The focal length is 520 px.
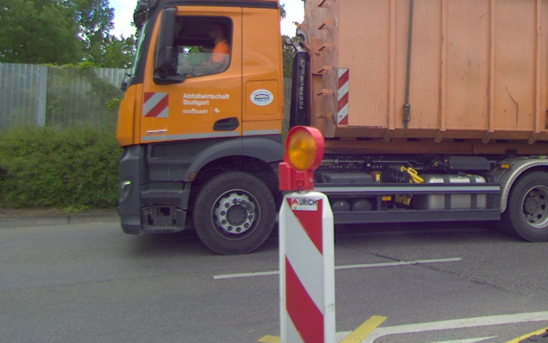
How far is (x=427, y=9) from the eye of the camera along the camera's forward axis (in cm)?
672

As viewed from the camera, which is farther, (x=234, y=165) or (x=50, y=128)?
(x=50, y=128)

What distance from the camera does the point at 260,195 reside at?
6.51 metres

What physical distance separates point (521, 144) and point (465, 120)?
5.08 ft

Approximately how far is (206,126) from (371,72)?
2.20 metres

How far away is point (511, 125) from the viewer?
697cm

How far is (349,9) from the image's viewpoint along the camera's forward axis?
7314mm

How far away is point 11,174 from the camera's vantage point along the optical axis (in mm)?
9378

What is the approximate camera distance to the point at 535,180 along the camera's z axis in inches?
273

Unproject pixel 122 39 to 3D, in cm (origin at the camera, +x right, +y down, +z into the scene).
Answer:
(-990, -845, 3597)

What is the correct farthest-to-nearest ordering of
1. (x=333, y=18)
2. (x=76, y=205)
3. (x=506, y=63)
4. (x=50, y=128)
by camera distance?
(x=50, y=128), (x=76, y=205), (x=333, y=18), (x=506, y=63)

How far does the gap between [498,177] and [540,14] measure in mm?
2386

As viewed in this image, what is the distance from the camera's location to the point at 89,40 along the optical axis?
35.9 metres

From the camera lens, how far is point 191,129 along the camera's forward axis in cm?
654

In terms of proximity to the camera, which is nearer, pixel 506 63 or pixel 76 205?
pixel 506 63

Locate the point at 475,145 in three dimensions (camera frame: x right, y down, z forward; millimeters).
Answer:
(3103, -378, 7697)

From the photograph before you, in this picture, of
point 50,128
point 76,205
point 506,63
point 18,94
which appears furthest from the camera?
point 18,94

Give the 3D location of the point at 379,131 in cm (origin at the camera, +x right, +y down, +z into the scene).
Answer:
(153, -54, 737)

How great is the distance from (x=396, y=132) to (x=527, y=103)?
1933 mm

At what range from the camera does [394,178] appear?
6.78 metres

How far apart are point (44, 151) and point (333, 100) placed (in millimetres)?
5107

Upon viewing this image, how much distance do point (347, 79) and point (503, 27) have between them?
234 centimetres

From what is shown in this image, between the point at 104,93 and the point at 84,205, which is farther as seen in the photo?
the point at 104,93
